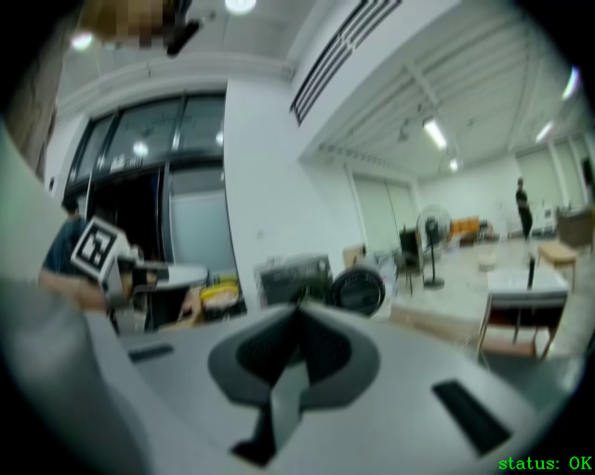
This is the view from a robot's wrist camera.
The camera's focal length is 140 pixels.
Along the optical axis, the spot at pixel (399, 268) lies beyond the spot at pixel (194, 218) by 1.5 ft.
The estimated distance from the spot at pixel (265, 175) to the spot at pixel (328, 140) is 4.2 ft.
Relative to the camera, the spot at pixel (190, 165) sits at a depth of 5.9 ft.
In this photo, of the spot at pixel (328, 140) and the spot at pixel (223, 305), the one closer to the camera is the spot at pixel (223, 305).
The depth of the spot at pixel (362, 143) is 7.4 ft.
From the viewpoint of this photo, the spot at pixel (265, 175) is 6.3 ft away.
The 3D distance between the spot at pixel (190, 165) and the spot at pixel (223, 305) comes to 7.0 ft.
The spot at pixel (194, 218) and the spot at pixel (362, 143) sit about 10.5 ft from each other.
